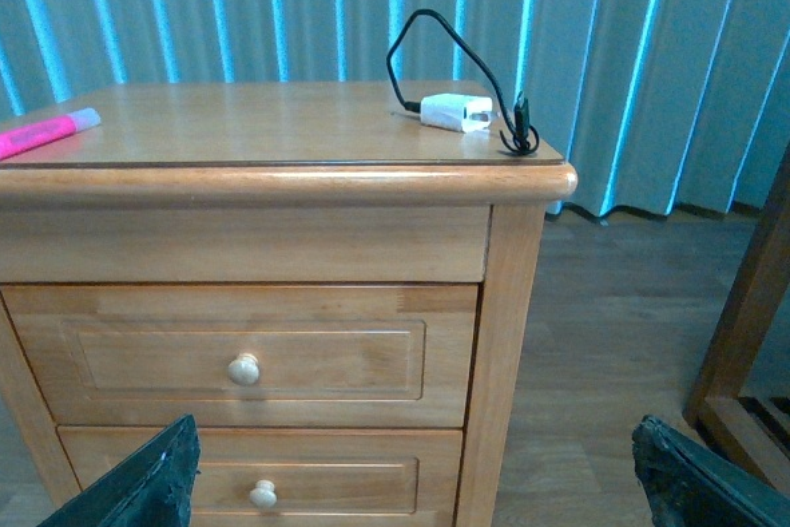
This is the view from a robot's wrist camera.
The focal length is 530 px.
Q: If the round wooden knob were pushed to the right in the image, would it end up nearer the photo's centre?
(A) no
(B) yes
A: (B)
Q: To look directly at the round wooden knob, should a person sharing the camera's viewpoint turn left or right?
(A) left
(B) right
A: (A)
